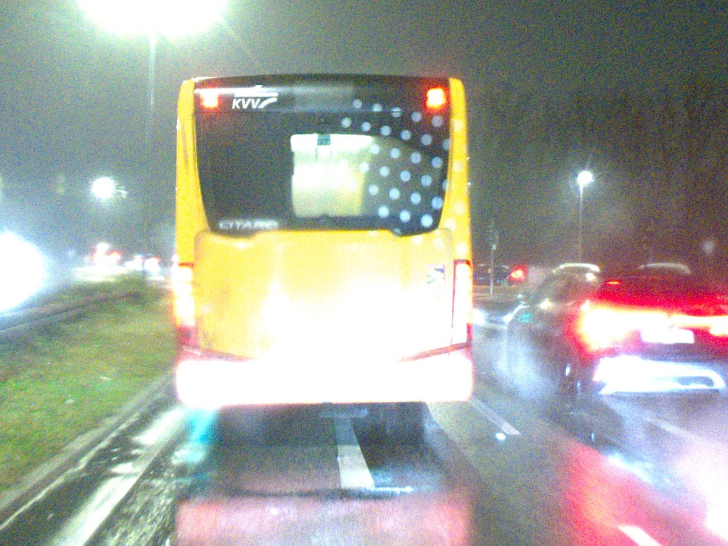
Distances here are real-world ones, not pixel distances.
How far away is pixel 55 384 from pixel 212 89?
187 inches

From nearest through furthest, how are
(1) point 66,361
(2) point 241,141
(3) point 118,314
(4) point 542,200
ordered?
(2) point 241,141
(4) point 542,200
(1) point 66,361
(3) point 118,314

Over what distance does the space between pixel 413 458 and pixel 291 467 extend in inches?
39.8

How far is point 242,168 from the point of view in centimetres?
704

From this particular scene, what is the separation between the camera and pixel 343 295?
7113mm

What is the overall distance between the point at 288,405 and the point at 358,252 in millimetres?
1291

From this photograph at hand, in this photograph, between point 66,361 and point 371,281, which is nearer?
point 371,281

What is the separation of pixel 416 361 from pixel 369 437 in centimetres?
71

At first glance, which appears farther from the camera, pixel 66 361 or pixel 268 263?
pixel 66 361

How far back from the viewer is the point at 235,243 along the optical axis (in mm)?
7056

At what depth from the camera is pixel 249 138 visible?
7.06 meters

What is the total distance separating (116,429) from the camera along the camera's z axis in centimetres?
802

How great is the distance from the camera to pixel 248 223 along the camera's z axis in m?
7.07

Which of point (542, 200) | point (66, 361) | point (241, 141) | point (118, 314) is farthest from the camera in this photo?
point (118, 314)

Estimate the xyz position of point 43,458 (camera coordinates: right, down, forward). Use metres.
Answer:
(-2.41, 1.32, 6.62)

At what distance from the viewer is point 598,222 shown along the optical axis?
11134 millimetres

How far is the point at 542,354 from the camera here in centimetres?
1053

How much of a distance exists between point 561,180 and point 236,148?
5.34 metres

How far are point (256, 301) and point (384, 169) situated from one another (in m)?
1.44

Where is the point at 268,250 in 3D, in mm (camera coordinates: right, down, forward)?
(-765, -172, 7073)

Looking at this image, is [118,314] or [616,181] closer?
[616,181]

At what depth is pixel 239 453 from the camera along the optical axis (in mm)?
7034

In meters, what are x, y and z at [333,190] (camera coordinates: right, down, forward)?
(-0.24, -0.63, 7.11)
